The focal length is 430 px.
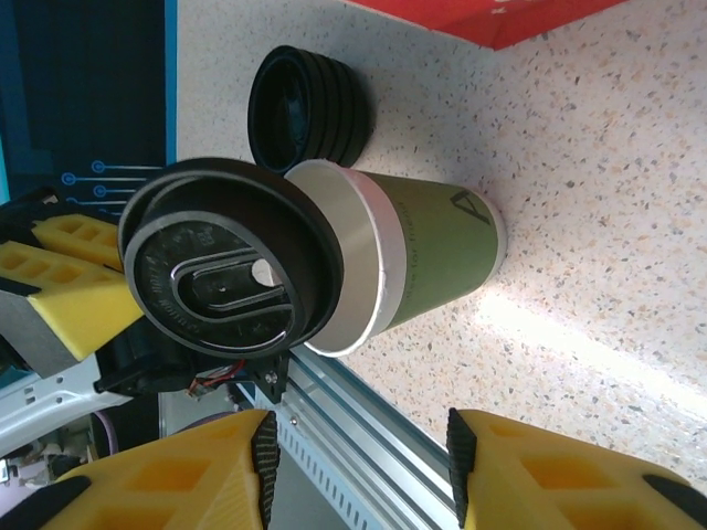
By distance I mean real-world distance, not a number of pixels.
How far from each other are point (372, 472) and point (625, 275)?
10.20 inches

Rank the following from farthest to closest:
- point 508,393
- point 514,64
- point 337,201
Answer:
1. point 508,393
2. point 514,64
3. point 337,201

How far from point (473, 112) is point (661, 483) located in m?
0.224

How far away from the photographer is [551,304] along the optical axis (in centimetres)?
22.6

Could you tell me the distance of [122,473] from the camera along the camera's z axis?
0.065 m

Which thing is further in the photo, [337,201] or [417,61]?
[417,61]

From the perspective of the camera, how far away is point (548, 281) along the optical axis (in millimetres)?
226

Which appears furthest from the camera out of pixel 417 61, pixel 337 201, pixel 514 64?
pixel 417 61

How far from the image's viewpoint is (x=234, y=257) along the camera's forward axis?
0.505 ft

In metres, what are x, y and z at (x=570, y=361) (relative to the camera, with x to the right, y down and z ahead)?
(0.111, 0.048, 0.222)

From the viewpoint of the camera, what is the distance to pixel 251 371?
0.502 metres

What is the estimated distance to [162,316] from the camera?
0.542 feet

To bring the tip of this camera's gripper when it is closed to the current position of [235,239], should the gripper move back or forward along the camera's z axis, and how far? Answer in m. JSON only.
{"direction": "forward", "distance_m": 0.055}

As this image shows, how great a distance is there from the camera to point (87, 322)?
0.169 m

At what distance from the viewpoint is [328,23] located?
1.093 feet

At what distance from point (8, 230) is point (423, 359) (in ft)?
0.801

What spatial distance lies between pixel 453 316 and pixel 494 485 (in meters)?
0.213

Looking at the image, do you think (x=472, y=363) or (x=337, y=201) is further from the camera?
(x=472, y=363)

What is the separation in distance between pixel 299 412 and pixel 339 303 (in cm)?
29.0

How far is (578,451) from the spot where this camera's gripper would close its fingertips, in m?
0.042

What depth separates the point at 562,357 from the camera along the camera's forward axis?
22.4 cm

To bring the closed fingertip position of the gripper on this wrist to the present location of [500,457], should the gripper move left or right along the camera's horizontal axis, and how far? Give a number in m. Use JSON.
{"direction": "right", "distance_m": 0.022}

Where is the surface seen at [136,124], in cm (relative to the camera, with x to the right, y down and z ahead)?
(-33.0, -21.9, 64.8)

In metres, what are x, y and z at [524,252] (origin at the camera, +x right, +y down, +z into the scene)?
(0.092, -0.009, 0.234)

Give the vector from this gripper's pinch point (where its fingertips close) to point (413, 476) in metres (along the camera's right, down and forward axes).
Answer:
(0.043, 0.122, 0.232)

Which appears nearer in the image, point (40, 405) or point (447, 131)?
point (447, 131)

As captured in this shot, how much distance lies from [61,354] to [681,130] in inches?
10.60
